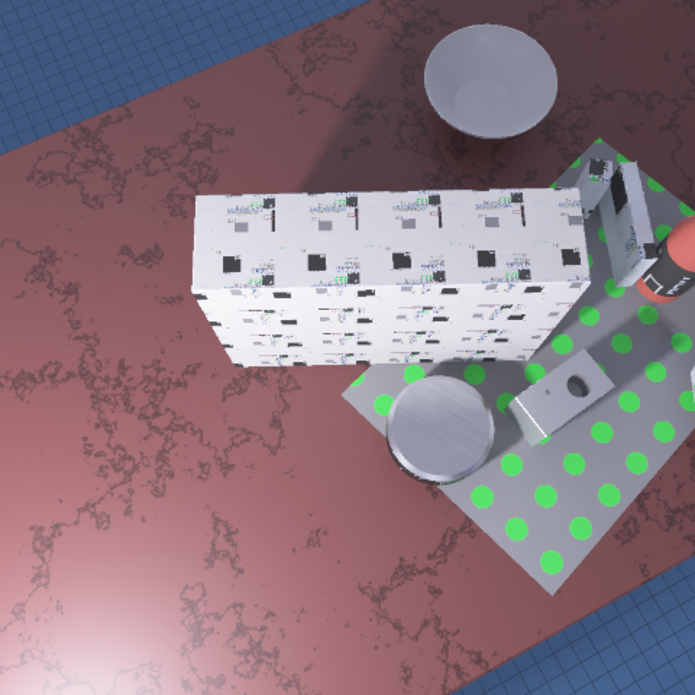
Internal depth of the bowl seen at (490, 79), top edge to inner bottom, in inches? 1.4
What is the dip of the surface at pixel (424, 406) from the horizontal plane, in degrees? 0
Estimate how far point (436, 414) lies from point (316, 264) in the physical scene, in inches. 7.1
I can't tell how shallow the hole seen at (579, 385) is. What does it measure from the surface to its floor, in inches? 0.9
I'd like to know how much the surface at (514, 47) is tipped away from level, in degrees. 53
